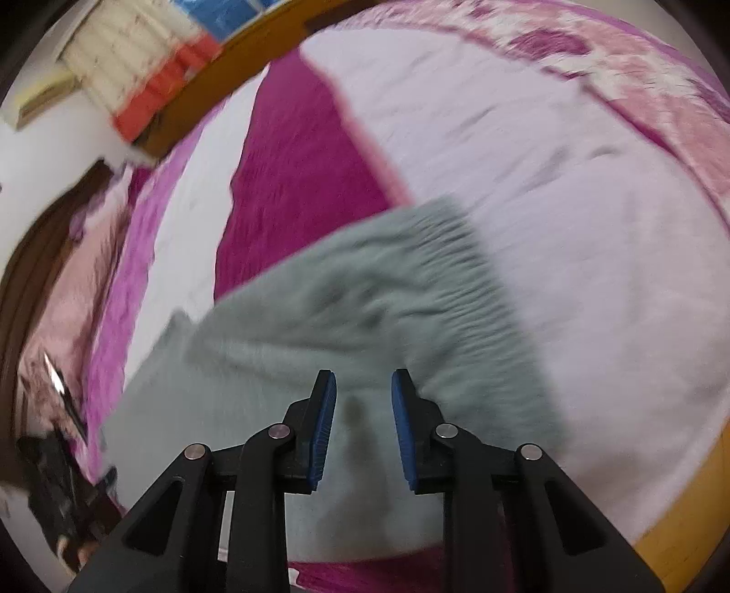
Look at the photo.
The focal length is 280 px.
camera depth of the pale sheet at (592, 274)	9.8 cm
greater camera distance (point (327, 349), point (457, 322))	Point (327, 349)
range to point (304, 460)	6.7 cm
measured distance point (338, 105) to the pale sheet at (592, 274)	31.4 cm
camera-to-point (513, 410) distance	9.6 cm
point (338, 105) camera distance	27.0 cm
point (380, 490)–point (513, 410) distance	6.7 cm
